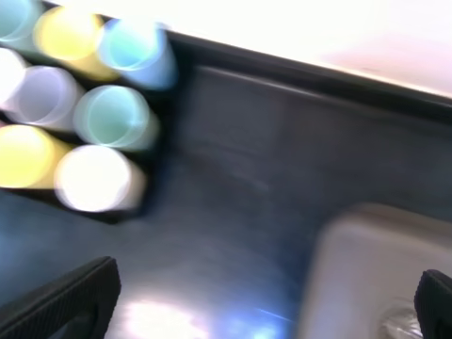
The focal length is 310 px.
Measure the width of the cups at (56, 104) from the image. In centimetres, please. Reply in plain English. In reality, the cups at (56, 104) is 7.5 centimetres wide.
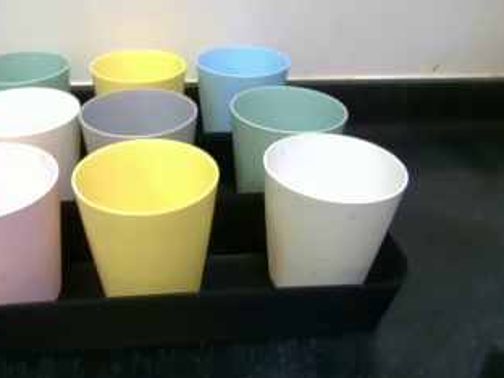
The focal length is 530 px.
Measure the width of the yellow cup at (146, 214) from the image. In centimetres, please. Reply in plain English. In reality, the yellow cup at (146, 214) is 6.3 centimetres wide.
